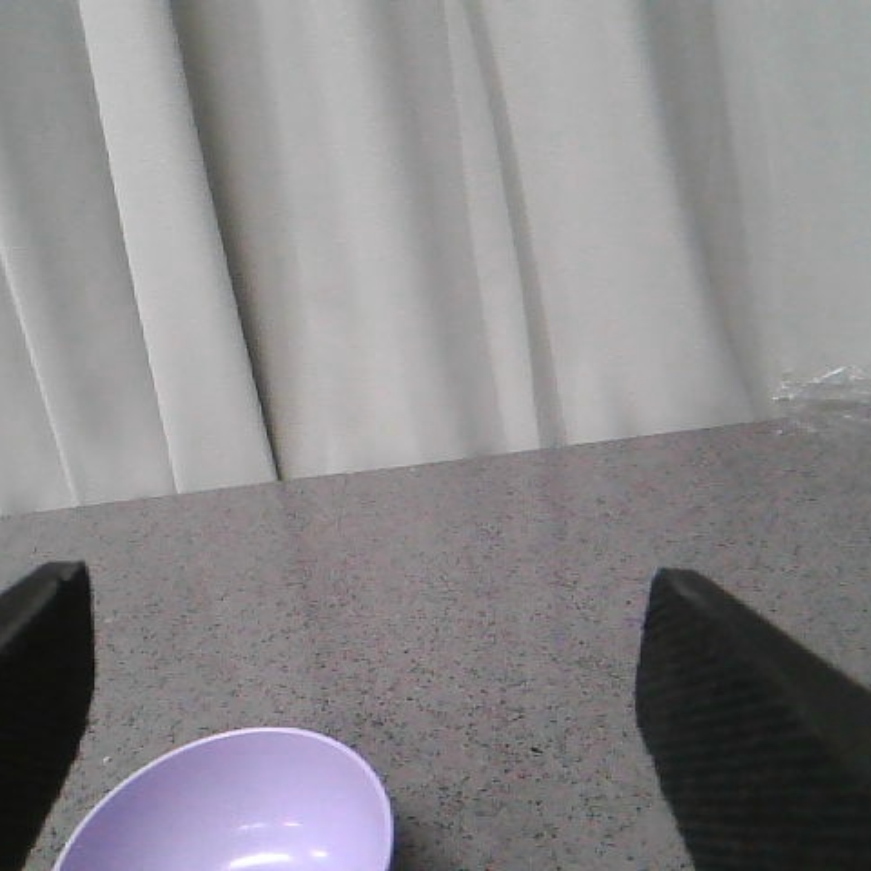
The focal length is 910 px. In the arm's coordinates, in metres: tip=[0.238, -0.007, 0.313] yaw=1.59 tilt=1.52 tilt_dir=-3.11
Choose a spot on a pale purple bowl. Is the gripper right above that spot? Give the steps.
Pale purple bowl: at (264, 799)
Where the gripper would land: below the image
Offset right in the image ~ -0.087 m
Offset up in the image ~ 0.201 m
Image right, in the arm's axes = (cos(yaw), sin(yaw)) = (cos(1.59), sin(1.59)) = (-0.019, 1.000)
Image up, in the arm's axes = (-sin(yaw), cos(yaw)) = (-1.000, -0.019)
Move = offset right * image right + offset up * image up = -0.087 * (-0.019, 1.000) + 0.201 * (-1.000, -0.019) = (-0.199, -0.091) m
Goal = tip + move = (0.238, -0.007) + (-0.199, -0.091) = (0.039, -0.098) m
Distance to move = sqrt((-0.199)**2 + (-0.091)**2) = 0.219 m
Lined up (within 0.02 m)? 0.219 >= 0.02, so no
